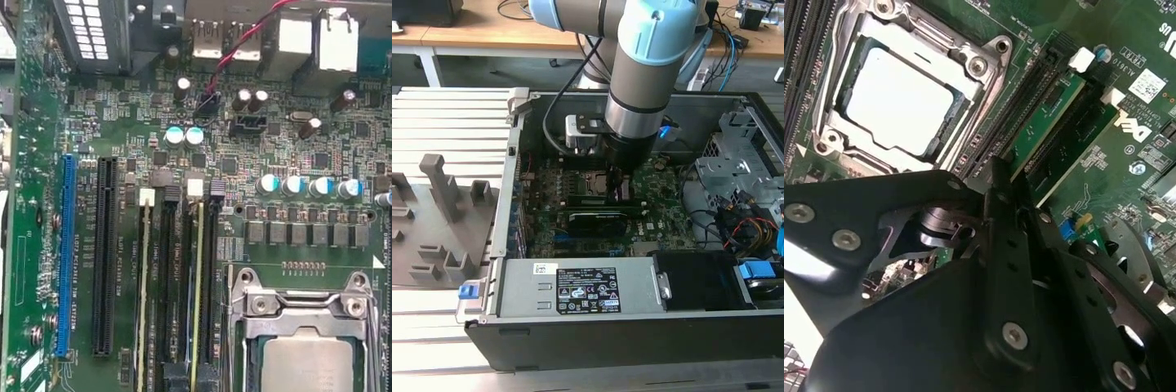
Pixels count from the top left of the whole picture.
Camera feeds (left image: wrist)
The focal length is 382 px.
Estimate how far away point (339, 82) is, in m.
0.171
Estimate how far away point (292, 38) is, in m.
0.160
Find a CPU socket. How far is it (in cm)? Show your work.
Pixel: (308, 364)
Edges: (227, 348), (380, 353)
Size in the image = √((380 − 227)² + (353 − 348)²) = 153 px
Real size ≈ 7.5 cm
Depth = focal length × real size / size in the image = 382 × 7.5 / 153 = 18.7 cm
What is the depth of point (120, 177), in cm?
18.3
